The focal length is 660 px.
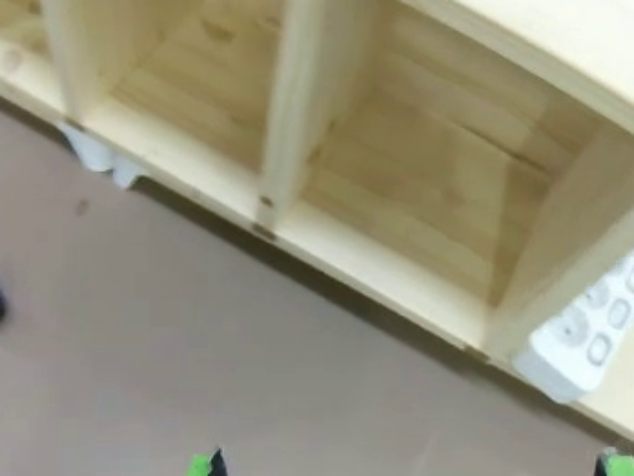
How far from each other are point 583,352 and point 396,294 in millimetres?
154

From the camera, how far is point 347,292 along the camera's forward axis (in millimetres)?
569

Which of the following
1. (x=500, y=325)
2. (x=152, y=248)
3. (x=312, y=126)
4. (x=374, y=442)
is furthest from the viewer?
(x=152, y=248)

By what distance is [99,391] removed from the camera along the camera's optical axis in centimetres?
49.5

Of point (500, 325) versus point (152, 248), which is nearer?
point (500, 325)

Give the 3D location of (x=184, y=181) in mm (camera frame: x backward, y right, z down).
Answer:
(-517, -105, -45)

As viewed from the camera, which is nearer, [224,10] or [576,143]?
[576,143]

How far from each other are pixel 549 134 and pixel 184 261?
0.33 m

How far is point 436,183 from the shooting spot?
55.2cm

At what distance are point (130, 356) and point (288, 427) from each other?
0.14 meters

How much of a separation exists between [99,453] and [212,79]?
324mm

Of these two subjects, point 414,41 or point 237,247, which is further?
point 237,247

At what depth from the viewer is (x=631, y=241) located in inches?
12.49

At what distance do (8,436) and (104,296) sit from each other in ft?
0.46

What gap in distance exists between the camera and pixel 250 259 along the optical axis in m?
0.57

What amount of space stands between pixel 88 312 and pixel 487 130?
373mm

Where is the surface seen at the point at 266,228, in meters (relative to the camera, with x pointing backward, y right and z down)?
(-0.510, -0.039, -0.007)

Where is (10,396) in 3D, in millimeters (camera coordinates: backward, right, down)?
(-479, -247, 121)

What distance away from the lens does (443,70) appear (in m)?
0.53

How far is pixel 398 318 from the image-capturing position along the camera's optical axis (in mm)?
565

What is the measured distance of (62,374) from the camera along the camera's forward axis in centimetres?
49.5

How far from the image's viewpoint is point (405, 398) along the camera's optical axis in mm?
532

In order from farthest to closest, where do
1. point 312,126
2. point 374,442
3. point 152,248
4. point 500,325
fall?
1. point 152,248
2. point 374,442
3. point 500,325
4. point 312,126
